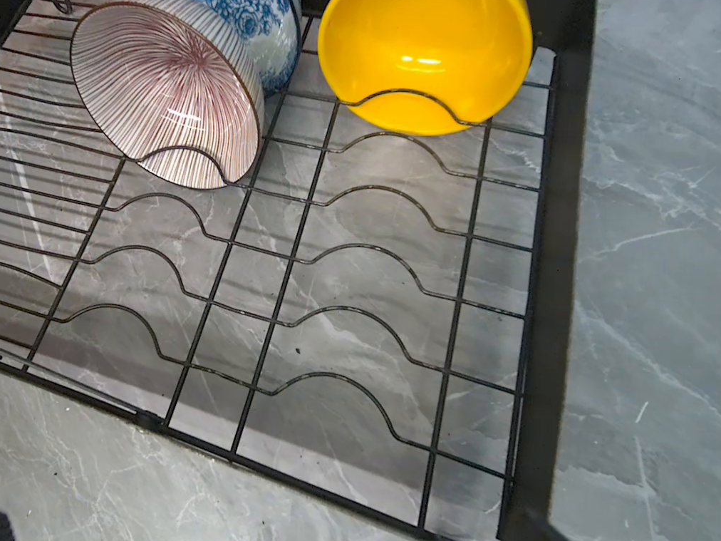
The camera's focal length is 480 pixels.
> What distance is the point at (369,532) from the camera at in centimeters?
24.0 centimeters
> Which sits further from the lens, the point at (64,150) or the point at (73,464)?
The point at (64,150)
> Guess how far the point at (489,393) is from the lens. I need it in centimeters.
26.5 centimeters
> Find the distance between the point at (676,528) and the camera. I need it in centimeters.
25.0 centimeters
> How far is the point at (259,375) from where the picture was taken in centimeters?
26.2 centimeters
